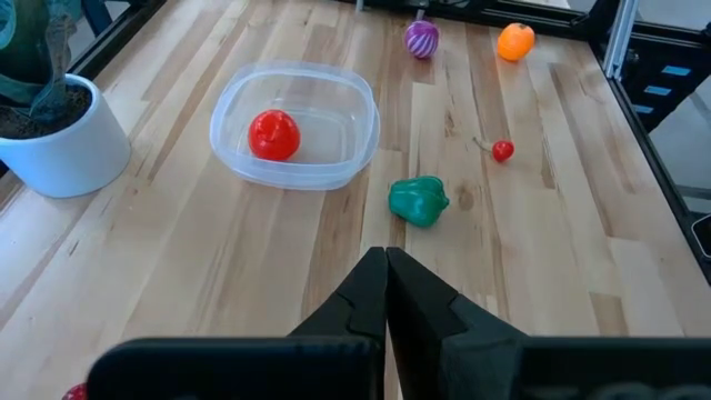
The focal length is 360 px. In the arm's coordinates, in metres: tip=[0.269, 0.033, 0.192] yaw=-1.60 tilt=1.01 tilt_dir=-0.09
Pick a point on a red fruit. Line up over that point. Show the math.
Red fruit: pixel (274, 133)
Going straight down, the gripper lands at: (346, 396)
Error right in the image ≈ -0.084 m
Error up in the image ≈ 0.231 m
Image right, in the arm's axes = (cos(yaw), sin(yaw)) = (cos(-1.60), sin(-1.60)) = (-0.029, -1.000)
Image up, in the arm's axes = (-sin(yaw), cos(yaw)) = (1.000, -0.029)
Move = error right · image right + error up · image up = -0.084 · (-0.029, -1.000) + 0.231 · (1.000, -0.029) = (0.233, 0.077) m
Goal = tip + move = (0.269, 0.033) + (0.233, 0.077) = (0.502, 0.110) m
Distance to move = √(0.233² + 0.077²) = 0.245 m
Lined up to begin with (within 0.02 m)? 0.245 ≥ 0.02, so no
